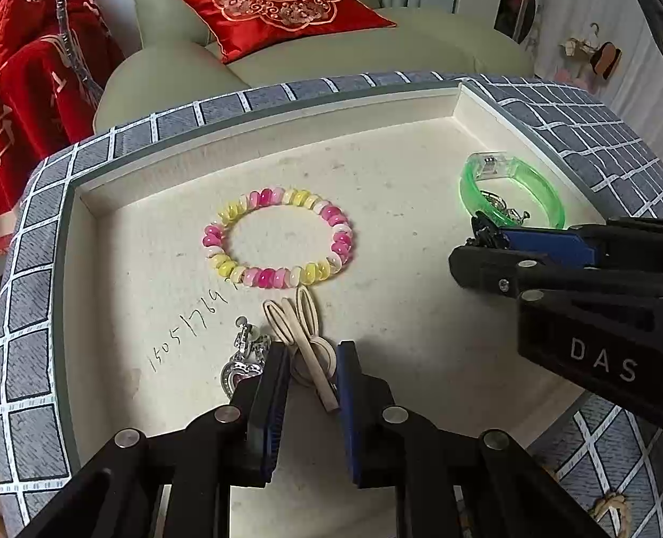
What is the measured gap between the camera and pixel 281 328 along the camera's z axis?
136 mm

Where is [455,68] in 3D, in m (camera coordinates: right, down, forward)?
(0.251, -0.397, 0.534)

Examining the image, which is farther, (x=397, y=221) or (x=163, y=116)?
(x=163, y=116)

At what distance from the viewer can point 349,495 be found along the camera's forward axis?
0.102 metres

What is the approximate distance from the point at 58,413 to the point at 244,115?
177mm

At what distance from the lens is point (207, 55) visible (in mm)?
531

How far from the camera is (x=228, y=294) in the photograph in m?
0.145

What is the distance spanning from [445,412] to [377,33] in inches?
29.23

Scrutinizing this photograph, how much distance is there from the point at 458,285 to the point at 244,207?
11.6cm

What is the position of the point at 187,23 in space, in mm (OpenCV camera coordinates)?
(-367, -644, 623)

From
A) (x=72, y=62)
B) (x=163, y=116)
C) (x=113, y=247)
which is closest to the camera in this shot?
(x=113, y=247)

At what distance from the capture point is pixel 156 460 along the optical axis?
61 mm

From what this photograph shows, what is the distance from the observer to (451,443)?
69 millimetres

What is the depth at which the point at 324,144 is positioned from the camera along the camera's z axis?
0.207 metres

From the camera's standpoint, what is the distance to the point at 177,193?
0.589ft

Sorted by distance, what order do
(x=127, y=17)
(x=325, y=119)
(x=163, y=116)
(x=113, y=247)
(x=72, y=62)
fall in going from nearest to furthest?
1. (x=113, y=247)
2. (x=325, y=119)
3. (x=163, y=116)
4. (x=72, y=62)
5. (x=127, y=17)

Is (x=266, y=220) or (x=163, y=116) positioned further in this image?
(x=163, y=116)

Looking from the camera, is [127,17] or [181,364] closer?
[181,364]

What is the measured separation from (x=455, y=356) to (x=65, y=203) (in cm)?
21.2

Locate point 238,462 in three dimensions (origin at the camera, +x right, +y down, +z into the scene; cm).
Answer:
(-2.1, 4.4, 6.4)

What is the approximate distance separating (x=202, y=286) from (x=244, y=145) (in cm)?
9.3

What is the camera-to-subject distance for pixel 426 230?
0.558 ft

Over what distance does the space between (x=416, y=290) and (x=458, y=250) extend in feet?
0.093
